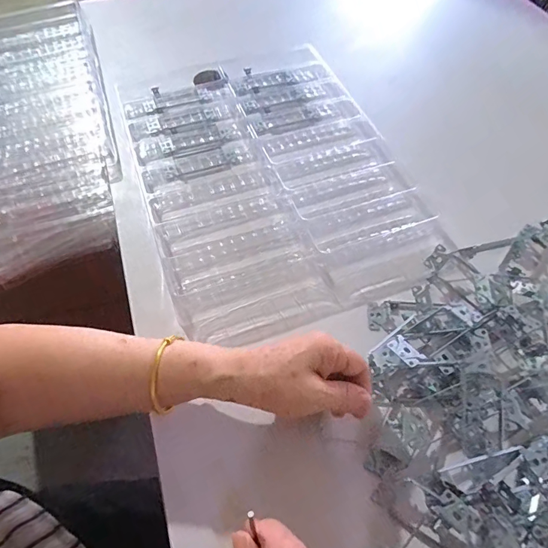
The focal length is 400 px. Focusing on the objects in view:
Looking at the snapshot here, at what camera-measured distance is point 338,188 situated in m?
0.541

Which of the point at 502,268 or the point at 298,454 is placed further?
the point at 502,268

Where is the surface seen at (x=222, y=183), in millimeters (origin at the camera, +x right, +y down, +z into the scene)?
(-69, -122, 542)

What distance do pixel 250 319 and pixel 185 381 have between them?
0.134m

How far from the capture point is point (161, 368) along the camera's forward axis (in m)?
0.325

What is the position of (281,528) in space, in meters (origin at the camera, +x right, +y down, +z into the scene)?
(0.005, 0.168, 0.267)

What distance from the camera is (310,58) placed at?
2.171 ft

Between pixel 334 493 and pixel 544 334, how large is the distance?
10.69 inches

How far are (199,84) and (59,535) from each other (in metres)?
0.604

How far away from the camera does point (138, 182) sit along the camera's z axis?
53.2 centimetres

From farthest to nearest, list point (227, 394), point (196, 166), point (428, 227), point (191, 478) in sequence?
1. point (196, 166)
2. point (428, 227)
3. point (191, 478)
4. point (227, 394)

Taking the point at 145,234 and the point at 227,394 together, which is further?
the point at 145,234

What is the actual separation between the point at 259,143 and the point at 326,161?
101 millimetres

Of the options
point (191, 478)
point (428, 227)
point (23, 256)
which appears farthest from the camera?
point (23, 256)

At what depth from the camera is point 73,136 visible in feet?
1.961

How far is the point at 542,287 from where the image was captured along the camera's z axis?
0.457 meters

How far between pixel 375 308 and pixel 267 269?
13.1cm

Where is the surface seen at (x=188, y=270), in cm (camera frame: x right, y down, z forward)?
(-10.0, -0.4, 47.2)

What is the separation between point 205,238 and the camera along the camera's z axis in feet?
1.635

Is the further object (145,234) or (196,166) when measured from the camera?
(196,166)

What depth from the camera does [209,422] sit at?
14.97 inches

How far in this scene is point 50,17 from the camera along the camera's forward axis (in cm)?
69.6

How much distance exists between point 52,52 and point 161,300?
0.530 metres
